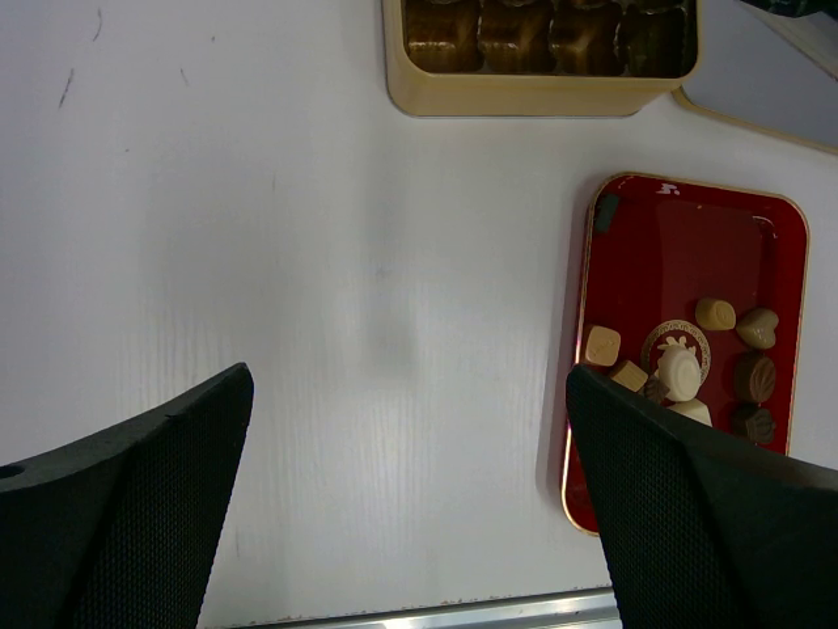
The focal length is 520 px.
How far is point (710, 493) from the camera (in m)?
0.08
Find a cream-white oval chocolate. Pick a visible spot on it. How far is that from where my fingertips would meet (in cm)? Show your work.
Where the fingertips would meet: at (408, 380), depth ≈ 14.9 cm
Cream-white oval chocolate: at (678, 367), depth ≈ 34.5 cm
Forward = object depth - fingertip depth = 34.5 - 14.9 = 19.6 cm
Right of the fingertips ≈ 17.8 cm
Down from the fingertips ≈ 1.6 cm
Straight-line distance = √(forward² + right² + down²) = √(19.6² + 17.8² + 1.6²) = 26.5 cm
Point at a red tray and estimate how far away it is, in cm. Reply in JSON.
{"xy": [682, 243], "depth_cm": 35.8}
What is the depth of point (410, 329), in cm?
32.8
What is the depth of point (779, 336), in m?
0.36
